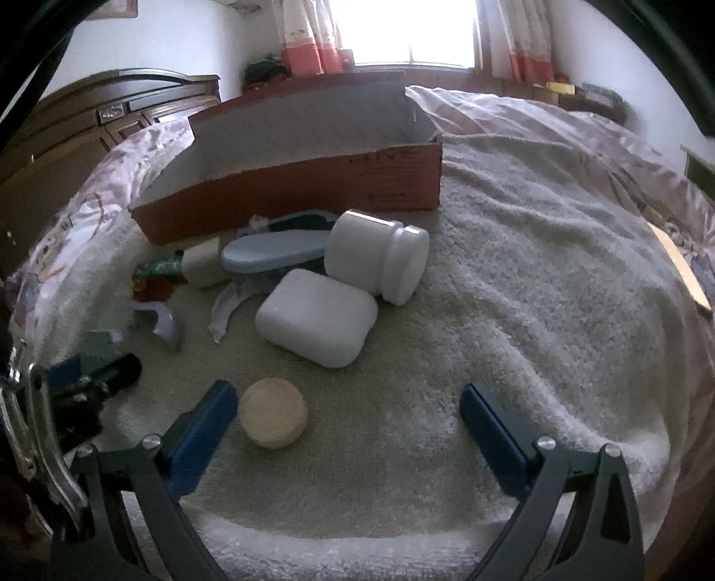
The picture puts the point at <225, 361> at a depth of 13.8 cm.
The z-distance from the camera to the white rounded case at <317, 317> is 12.3 cm.
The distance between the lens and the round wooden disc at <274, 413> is 10.7 cm.
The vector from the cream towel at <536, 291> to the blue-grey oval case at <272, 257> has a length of 15.6 cm.
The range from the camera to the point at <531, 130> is 28.2 cm.
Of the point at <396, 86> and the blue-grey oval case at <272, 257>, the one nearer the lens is the blue-grey oval case at <272, 257>.
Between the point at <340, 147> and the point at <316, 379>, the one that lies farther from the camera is the point at <340, 147>.
